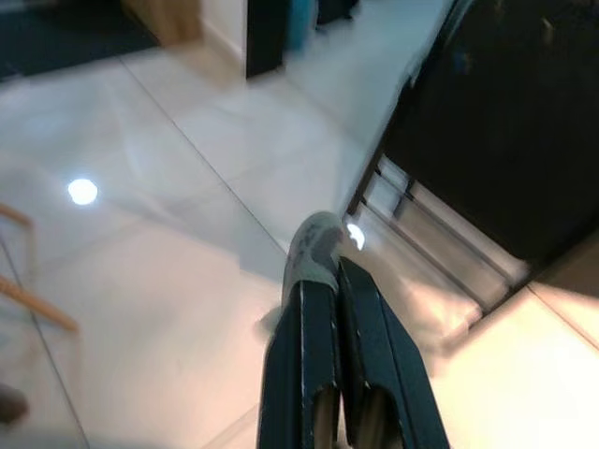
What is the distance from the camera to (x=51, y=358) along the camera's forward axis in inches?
31.65

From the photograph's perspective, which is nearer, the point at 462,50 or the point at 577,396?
the point at 462,50

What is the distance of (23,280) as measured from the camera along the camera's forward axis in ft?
2.88

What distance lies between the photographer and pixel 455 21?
555 mm

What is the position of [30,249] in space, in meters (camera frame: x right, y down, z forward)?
(-0.649, 0.071, 0.916)

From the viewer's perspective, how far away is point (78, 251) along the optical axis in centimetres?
92.5

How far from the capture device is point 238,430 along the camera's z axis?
75.4cm

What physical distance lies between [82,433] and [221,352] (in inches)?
11.83

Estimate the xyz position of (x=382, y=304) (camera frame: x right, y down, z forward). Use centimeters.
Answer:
(1.8, 1.8, 8.2)

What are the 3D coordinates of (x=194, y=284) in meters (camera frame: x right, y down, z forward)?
(-0.252, 0.154, 0.907)

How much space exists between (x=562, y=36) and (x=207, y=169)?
35.26 inches

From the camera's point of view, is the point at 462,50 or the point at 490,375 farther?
the point at 490,375

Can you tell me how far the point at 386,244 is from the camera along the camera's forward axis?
3.411ft

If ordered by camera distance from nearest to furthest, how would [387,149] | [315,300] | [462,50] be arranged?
[315,300] < [462,50] < [387,149]

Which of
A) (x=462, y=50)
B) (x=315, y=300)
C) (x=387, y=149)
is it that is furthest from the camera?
(x=387, y=149)

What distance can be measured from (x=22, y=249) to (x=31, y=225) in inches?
2.64

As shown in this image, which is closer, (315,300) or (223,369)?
(315,300)

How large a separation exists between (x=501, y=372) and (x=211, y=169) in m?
0.91

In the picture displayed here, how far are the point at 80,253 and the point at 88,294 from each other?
0.11 m

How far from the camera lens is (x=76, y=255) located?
36.13 inches

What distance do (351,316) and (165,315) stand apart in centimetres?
86.8

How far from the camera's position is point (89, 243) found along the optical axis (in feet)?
3.08

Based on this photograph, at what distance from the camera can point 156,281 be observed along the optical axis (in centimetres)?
90.4
